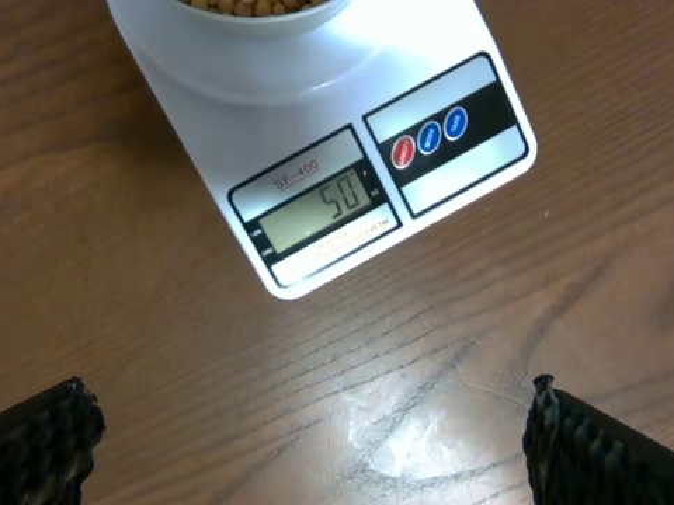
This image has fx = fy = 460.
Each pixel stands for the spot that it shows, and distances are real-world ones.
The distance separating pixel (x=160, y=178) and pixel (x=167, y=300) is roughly 63 millimetres.
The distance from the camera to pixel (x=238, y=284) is 236 millimetres.
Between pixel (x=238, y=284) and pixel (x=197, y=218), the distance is 40 millimetres.
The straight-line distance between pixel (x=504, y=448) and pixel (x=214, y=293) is 179 millimetres.
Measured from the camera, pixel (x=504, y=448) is 254 millimetres away.
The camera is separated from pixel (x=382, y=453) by 248 millimetres.
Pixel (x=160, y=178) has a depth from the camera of 229 millimetres.
